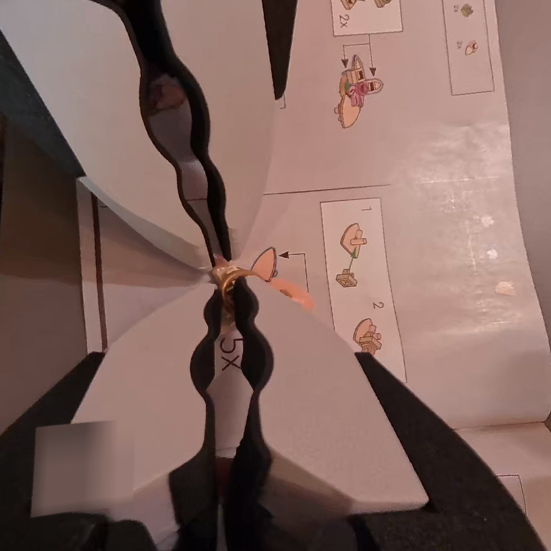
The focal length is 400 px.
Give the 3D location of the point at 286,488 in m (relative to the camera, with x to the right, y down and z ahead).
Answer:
(0.002, 0.036, 0.064)

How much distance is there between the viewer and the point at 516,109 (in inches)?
7.30

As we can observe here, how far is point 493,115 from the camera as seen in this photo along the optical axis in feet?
0.603

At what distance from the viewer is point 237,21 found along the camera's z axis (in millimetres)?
111

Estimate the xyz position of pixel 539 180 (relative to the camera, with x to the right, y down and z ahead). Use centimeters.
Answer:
(10.6, -3.7, 18.1)

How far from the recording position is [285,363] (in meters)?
0.090

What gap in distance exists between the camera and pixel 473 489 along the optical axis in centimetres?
6.6

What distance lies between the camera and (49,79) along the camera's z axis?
0.321 feet

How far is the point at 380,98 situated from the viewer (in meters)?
0.180

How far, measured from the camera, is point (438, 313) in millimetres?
166

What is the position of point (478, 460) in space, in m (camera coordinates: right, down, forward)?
(0.035, 0.033, 0.071)

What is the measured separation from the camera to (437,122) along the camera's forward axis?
0.180 meters
